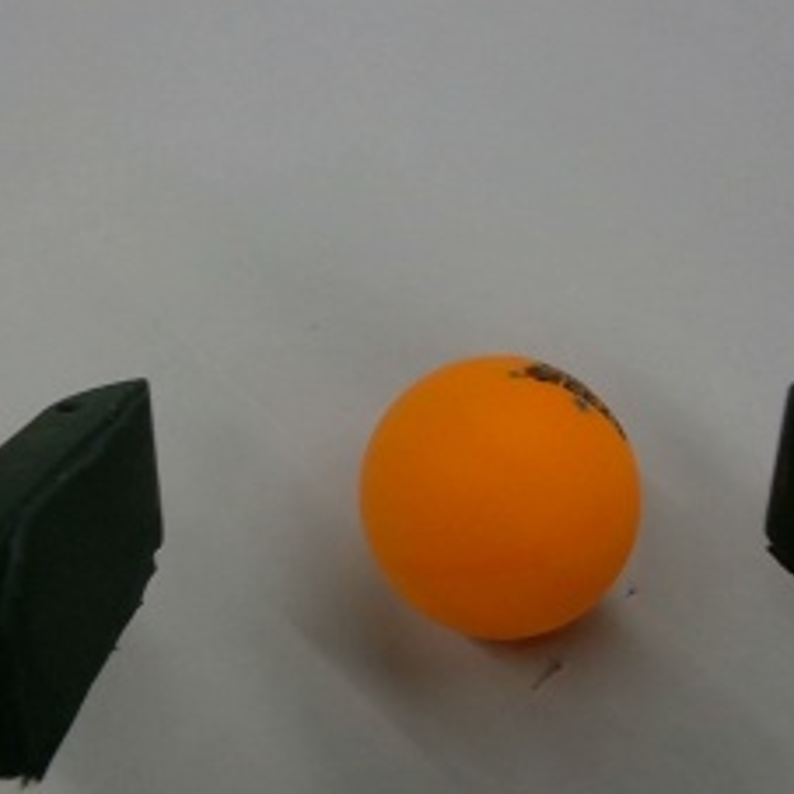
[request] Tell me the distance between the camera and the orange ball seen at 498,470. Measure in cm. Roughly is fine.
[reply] 9
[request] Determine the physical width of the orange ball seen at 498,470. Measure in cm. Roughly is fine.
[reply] 4
